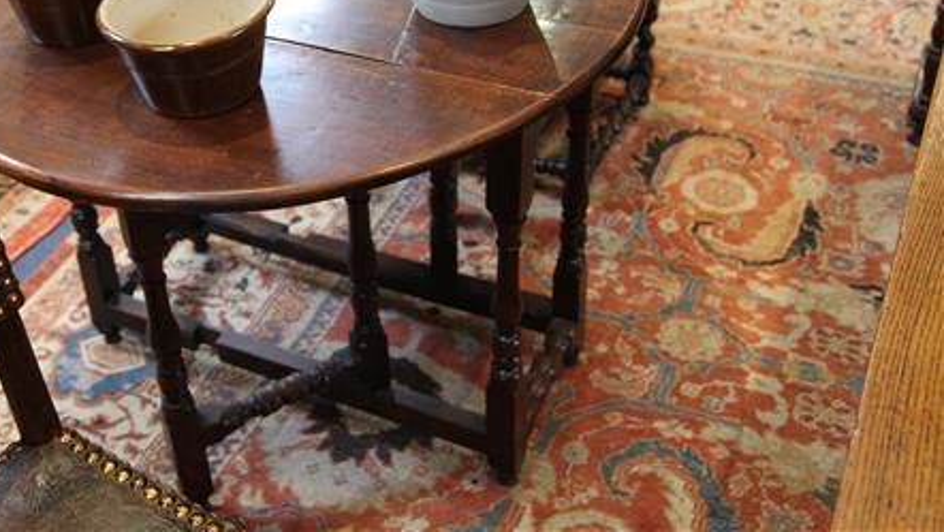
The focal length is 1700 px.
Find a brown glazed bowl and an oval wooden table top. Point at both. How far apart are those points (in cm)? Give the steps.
Brown glazed bowl: pixel (191, 35), depth: about 231.7 cm
Oval wooden table top: pixel (315, 69), depth: about 231.5 cm
Gap across the image: about 17.5 cm
Depth gap = 231.7 - 231.5 = 0.2 cm
Distance = sqrt(gap across the image^2 + depth gap^2) = sqrt(17.5^2 + 0.2^2) = 17.5 cm
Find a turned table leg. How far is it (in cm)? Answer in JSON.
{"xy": [509, 300], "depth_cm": 257.2}
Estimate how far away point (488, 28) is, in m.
2.356
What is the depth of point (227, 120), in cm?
222.6
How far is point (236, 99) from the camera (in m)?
2.233
